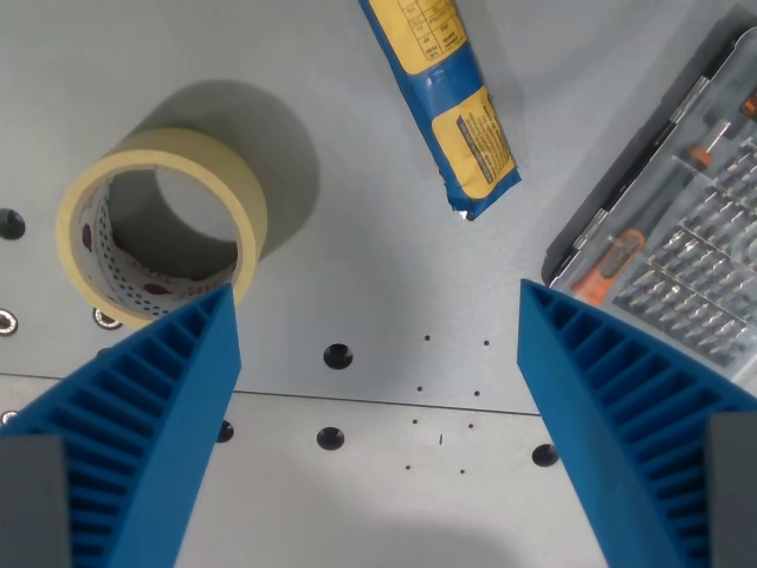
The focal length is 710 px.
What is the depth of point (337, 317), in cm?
41.9
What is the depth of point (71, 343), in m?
0.421
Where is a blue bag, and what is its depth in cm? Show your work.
Location: (440, 101)
Edges: (412, 112), (483, 80)
Span in pixels = √((483 − 412)² + (112 − 80)²) = 78 px
True span ≈ 3.7 cm
Distance = focal length × true span ÷ span in pixels = 710 × 3.7 ÷ 78 = 33.7 cm
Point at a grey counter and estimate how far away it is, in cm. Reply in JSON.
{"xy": [355, 284], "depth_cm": 41.0}
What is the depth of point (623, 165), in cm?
38.2
